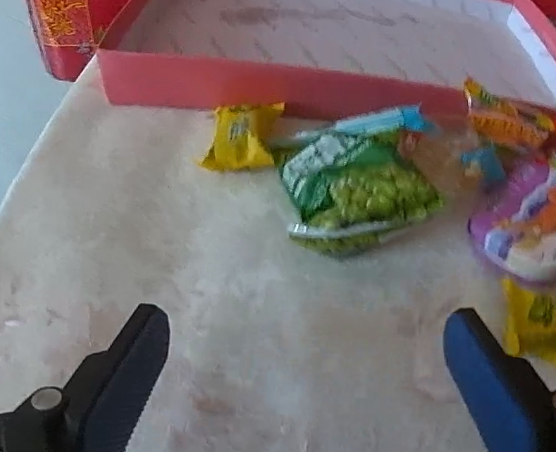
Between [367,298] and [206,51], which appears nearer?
[367,298]

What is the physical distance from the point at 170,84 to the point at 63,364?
5.22 inches

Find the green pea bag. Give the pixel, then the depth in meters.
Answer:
[357, 195], 0.150 meters

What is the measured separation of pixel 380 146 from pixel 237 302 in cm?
7.9

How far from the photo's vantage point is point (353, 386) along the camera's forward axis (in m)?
0.133

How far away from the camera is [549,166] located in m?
0.172

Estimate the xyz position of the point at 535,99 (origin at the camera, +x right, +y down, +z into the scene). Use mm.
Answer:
(166, -80, 235)

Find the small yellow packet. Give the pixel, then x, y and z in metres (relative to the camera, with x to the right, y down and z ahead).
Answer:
[547,329], at (0.095, 0.039, 0.129)

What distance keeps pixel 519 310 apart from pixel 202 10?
26.3 centimetres

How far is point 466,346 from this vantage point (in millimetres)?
98

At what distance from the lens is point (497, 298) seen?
153mm

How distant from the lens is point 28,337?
13.3 cm

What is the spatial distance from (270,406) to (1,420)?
0.270ft

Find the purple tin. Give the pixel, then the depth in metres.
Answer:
(540, 223), 0.154 metres

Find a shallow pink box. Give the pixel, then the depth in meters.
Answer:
(294, 79), 0.183 meters

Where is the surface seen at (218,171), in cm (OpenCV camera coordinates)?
(-2.6, -2.3, 18.3)

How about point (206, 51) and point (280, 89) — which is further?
point (206, 51)

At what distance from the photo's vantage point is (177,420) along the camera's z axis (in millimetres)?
123

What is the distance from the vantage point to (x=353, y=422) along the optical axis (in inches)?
4.94

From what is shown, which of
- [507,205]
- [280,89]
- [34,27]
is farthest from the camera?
[34,27]

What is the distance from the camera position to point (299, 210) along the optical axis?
0.163m
